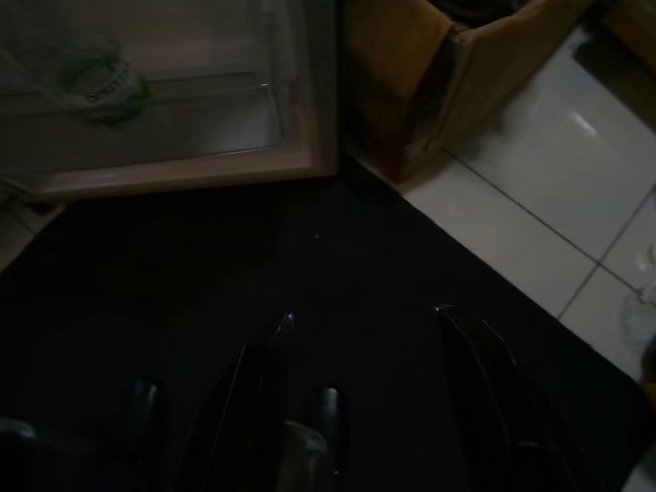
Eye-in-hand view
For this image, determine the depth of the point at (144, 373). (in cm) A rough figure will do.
That's 65cm.

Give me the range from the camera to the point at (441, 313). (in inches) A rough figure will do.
It's 5in away.

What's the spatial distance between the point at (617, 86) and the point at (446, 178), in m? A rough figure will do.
Around 0.40m.

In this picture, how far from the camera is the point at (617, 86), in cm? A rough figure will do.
I'd estimate 77cm.

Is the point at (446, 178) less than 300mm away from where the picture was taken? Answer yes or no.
no

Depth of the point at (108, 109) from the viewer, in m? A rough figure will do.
0.30m from the camera.

